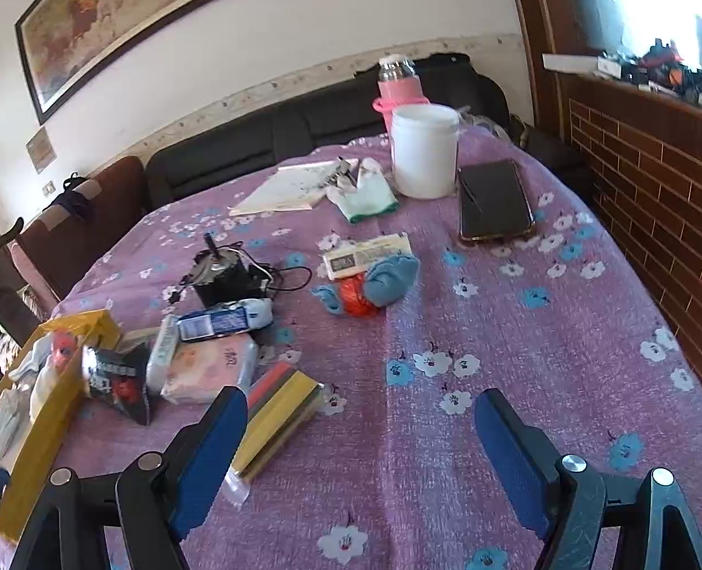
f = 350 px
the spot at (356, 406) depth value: 217 millimeters
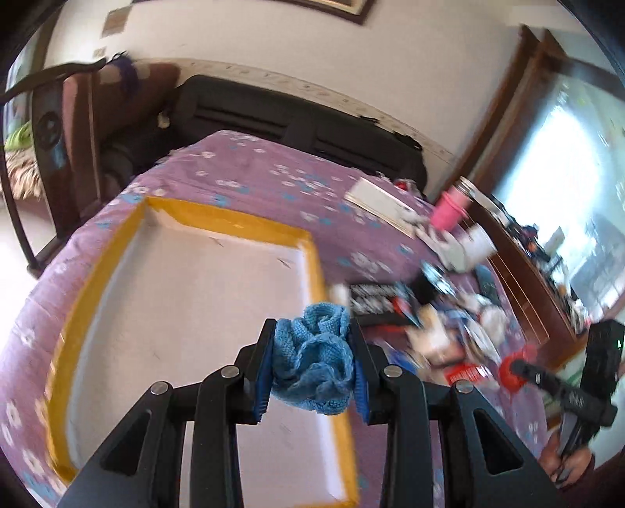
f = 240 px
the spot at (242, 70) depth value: 1220 millimeters
